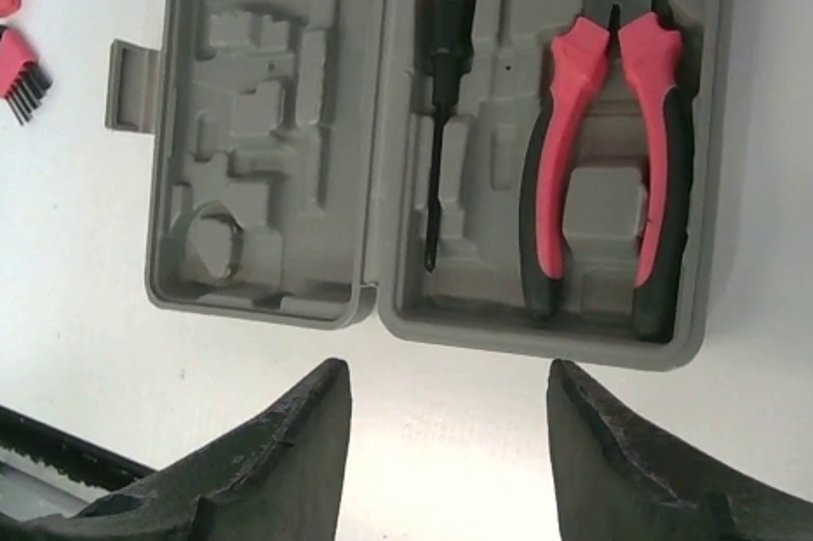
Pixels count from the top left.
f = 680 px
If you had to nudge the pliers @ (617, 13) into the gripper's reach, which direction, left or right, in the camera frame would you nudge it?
Left

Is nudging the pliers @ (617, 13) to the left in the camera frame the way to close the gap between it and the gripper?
Yes

